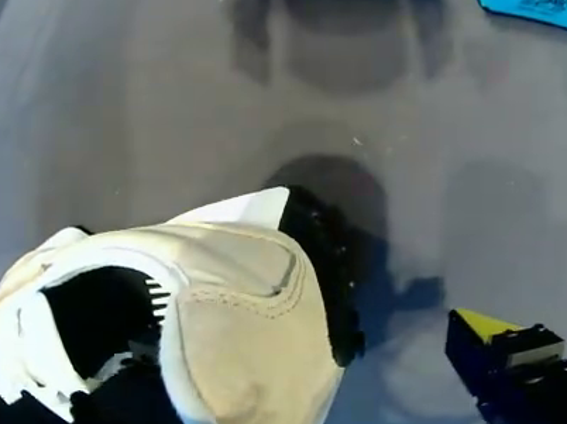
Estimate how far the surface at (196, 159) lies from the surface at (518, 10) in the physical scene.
Approximately 22.6 centimetres.
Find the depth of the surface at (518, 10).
Approximately 11.5 centimetres.
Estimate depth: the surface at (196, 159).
Approximately 15.9 centimetres.
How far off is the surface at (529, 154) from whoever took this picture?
Approximately 13.3 centimetres.
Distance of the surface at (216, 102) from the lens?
Approximately 15.5 centimetres.
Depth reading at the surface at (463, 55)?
Approximately 13.5 centimetres.
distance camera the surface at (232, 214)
Approximately 13.2 centimetres.
